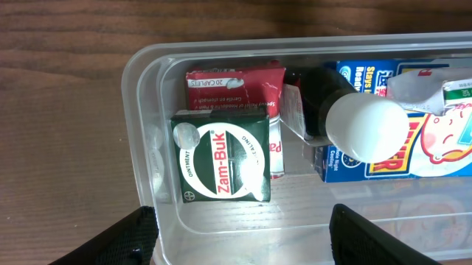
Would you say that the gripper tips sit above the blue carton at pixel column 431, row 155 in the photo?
Nope

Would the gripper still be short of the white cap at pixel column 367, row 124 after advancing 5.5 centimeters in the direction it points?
Nope

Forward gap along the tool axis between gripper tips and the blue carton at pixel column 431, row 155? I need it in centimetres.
10.6

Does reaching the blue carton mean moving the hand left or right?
right

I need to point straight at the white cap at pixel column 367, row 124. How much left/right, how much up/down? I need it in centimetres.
right by 5.6 / up by 3.1

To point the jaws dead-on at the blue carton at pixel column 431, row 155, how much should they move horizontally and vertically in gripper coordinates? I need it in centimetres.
right by 16.9 / down by 3.6

